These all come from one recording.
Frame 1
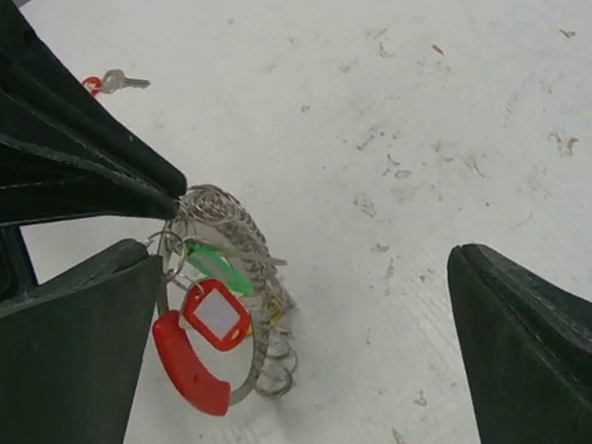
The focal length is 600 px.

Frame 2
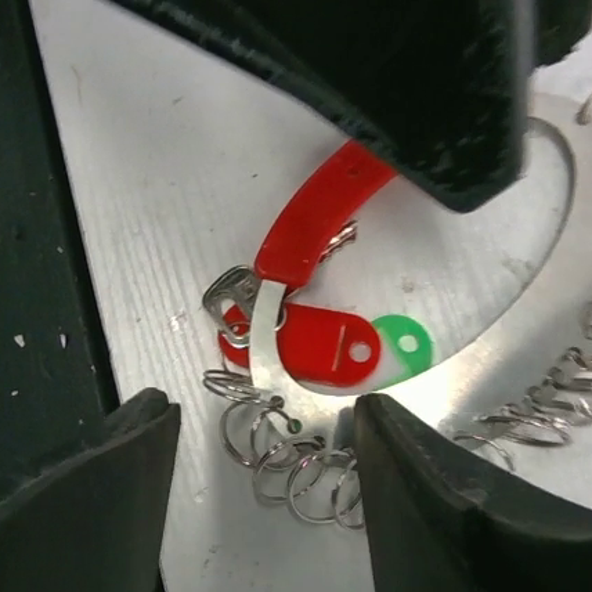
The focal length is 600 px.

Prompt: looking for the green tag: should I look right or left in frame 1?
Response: left

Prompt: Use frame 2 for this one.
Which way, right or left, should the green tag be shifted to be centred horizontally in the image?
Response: left

